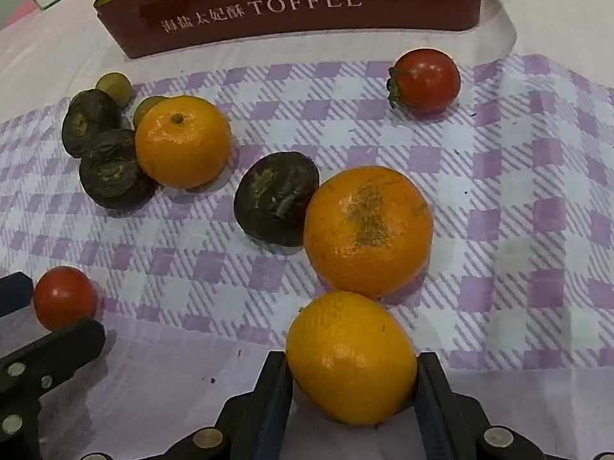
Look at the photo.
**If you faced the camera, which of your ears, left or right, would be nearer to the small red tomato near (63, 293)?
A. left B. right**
B. right

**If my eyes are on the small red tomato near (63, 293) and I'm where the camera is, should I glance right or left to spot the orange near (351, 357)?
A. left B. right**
B. right

